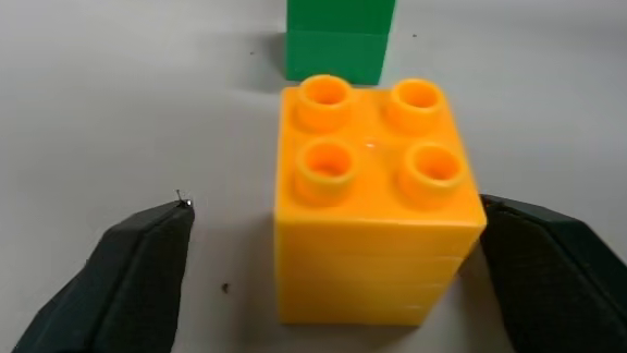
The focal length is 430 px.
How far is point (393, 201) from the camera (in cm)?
6.8
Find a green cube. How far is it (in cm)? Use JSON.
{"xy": [342, 3], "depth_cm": 12.2}
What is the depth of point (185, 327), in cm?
8.8
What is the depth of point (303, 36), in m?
0.130
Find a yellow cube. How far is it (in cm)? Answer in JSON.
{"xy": [377, 202], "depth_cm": 6.7}
